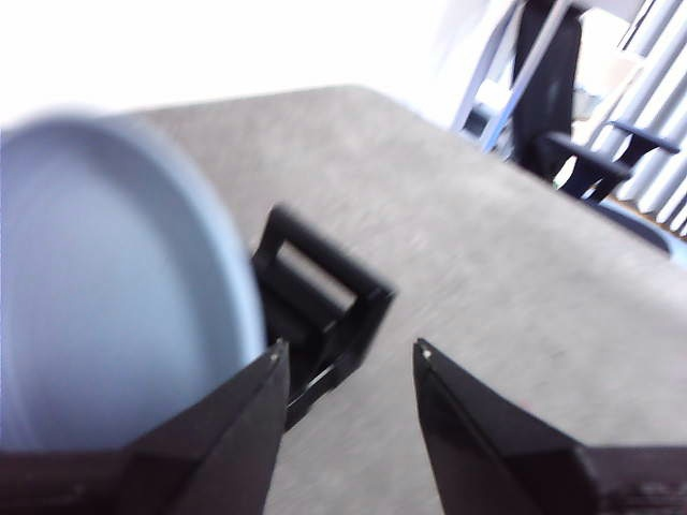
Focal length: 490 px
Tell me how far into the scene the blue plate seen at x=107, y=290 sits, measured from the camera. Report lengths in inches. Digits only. 8.7
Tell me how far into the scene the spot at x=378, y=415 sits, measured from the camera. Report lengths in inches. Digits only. 13.9
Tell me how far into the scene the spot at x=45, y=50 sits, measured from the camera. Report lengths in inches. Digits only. 18.4
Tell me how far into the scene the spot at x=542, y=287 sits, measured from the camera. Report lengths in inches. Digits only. 21.9
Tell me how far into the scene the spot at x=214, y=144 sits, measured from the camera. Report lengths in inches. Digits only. 22.8
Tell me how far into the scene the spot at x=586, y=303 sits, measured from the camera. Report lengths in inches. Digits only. 21.9
